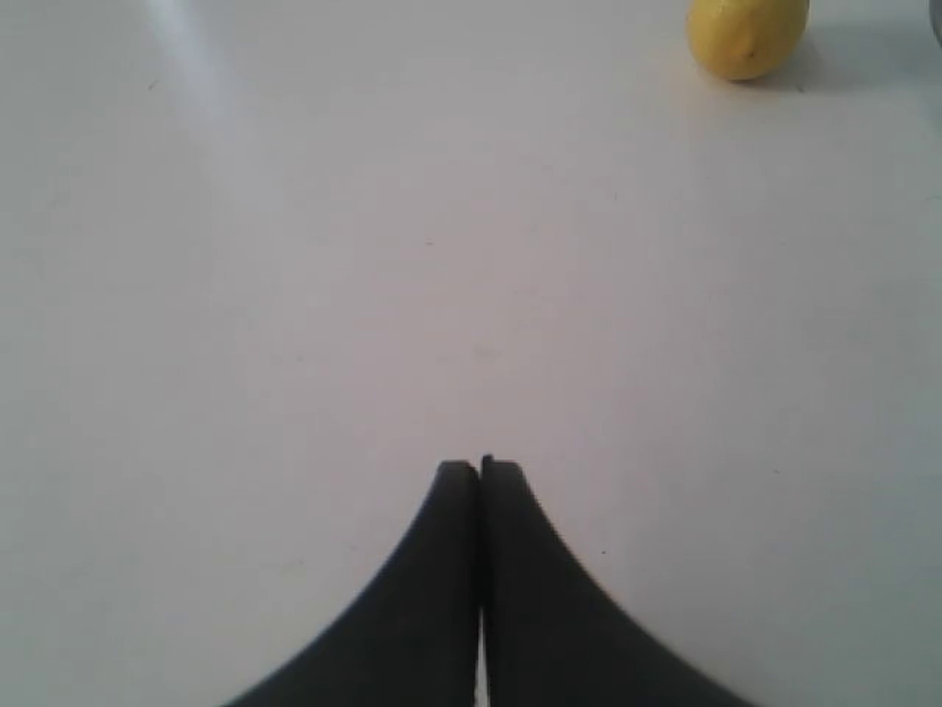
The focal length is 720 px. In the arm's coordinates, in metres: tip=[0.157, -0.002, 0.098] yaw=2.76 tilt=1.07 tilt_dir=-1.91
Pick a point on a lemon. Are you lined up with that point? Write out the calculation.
Lemon: at (749, 33)
Spot straight below the gripper: (500, 686)
Error right in the picture ≈ 0.124 m
Error up in the picture ≈ 0.269 m
Picture right, in the arm's axes = (cos(yaw), sin(yaw)) = (cos(2.76), sin(2.76)) = (-0.928, 0.372)
Picture up, in the arm's axes = (-sin(yaw), cos(yaw)) = (-0.372, -0.928)
Move = error right × picture right + error up × picture up = 0.124 × (-0.928, 0.372) + 0.269 × (-0.372, -0.928) = (-0.215, -0.204) m
New position = tip + move = (0.157, -0.002) + (-0.215, -0.204) = (-0.058, -0.206) m
Distance to move = √((-0.215)² + (-0.204)²) = 0.296 m
Lined up (within 0.02 m)? 0.296 ≥ 0.02, so no
